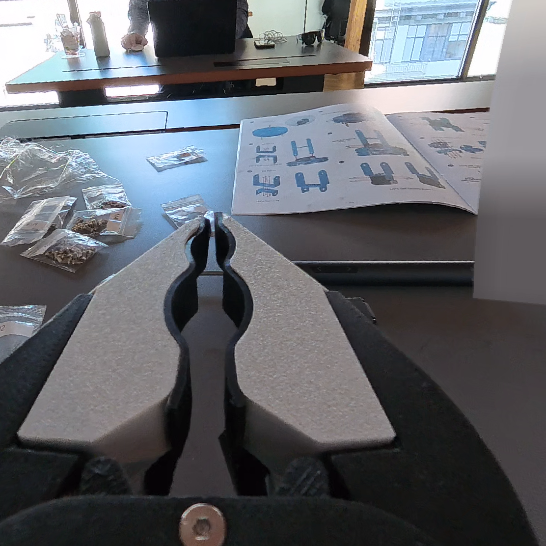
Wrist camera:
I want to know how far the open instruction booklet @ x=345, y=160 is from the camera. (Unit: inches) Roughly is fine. The camera is 17 in from the open instruction booklet @ x=345, y=160.
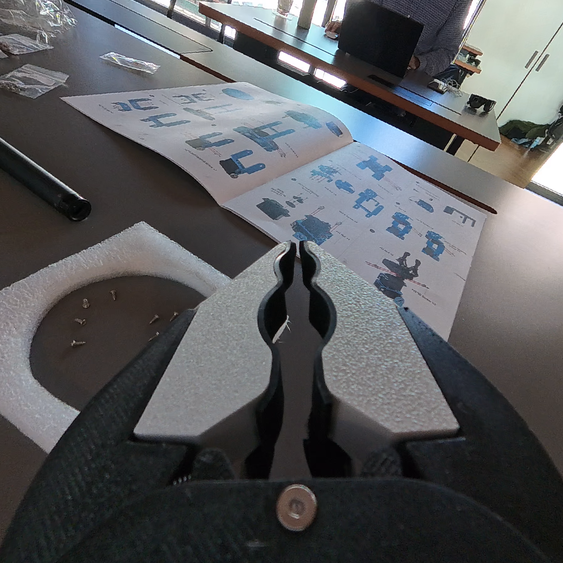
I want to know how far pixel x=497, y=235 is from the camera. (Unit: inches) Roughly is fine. The camera is 16 in from pixel x=497, y=235.
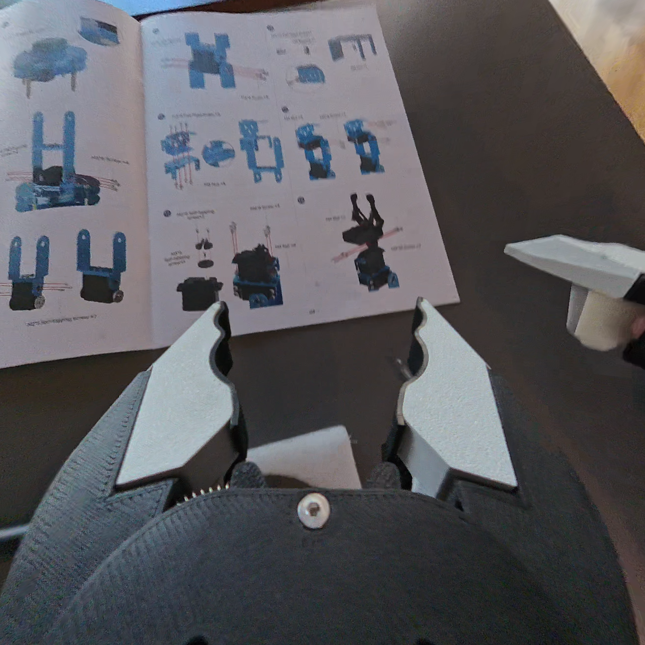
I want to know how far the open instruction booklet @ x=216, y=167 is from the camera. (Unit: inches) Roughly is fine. The camera is 8 in from the open instruction booklet @ x=216, y=167.
